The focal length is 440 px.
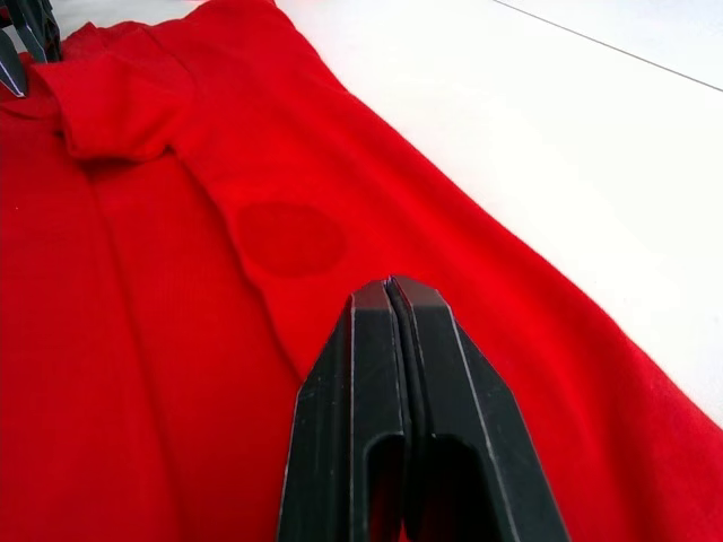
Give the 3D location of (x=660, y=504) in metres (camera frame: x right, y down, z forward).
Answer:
(0.060, 0.048, 0.088)

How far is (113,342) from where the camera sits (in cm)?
12.5

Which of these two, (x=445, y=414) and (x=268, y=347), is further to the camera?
(x=268, y=347)

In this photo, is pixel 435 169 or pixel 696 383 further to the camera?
pixel 435 169

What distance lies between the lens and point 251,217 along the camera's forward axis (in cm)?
15.7

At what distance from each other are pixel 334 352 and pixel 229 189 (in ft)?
0.394

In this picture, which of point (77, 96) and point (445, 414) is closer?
point (445, 414)

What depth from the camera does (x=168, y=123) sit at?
7.93 inches

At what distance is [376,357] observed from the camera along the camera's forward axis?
0.064 meters

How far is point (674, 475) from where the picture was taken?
0.091 m

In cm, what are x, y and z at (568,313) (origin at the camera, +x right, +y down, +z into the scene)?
(5.9, 1.3, 12.5)

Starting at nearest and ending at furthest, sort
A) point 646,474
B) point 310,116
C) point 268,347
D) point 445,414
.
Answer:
point 445,414, point 646,474, point 268,347, point 310,116

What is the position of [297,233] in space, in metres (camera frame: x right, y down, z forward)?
(-0.022, -0.012, 0.152)

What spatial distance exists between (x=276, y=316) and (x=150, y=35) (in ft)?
0.850

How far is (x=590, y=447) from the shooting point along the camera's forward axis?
0.099 m

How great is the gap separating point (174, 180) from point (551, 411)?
0.531 ft

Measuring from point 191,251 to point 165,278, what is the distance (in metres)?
0.014

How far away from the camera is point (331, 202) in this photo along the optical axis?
0.165 metres

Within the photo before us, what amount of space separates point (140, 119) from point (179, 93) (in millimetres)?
30

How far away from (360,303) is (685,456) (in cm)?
7.9

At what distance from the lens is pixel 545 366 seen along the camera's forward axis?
0.374 ft

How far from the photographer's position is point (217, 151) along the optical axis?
0.626 ft

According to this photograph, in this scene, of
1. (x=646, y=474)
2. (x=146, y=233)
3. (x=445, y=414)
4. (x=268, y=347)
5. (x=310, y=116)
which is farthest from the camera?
(x=310, y=116)
